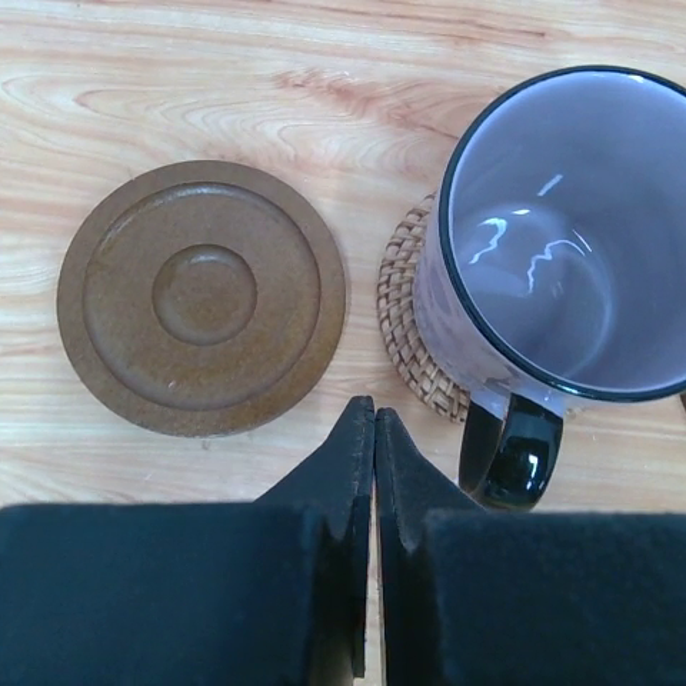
Camera-to-tan woven round coaster at (408,353) range?
A: 0.122 m B: 0.067 m C: 0.037 m D: 0.222 m
Answer: D
Camera-to-dark brown round coaster at (202,289) range?
A: 0.407 m B: 0.758 m C: 0.219 m
Answer: C
Please work out how wide the dark brown round coaster at (202,289) is.
A: 0.058 m B: 0.109 m
Answer: B
